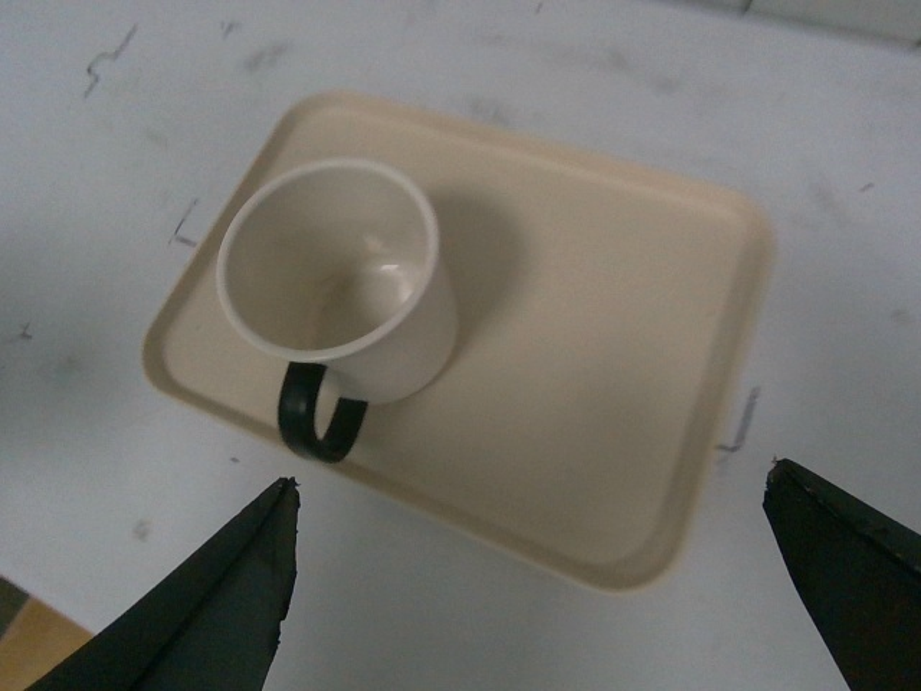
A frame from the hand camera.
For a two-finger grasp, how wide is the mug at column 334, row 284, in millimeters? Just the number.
82
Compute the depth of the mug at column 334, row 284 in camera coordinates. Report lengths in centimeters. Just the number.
32.2
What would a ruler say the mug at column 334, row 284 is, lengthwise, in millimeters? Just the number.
116
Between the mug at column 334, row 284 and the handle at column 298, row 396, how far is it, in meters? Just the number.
0.106
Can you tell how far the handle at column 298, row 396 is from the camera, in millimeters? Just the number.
232
